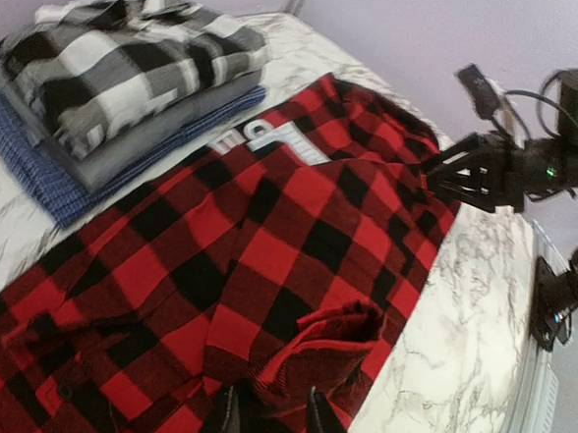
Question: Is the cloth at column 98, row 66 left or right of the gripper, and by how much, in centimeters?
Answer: 13.7 centimeters left, more or less.

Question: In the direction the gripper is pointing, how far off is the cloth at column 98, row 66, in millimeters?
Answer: That'd be 190 millimeters.

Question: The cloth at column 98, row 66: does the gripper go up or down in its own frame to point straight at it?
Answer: Shift up.

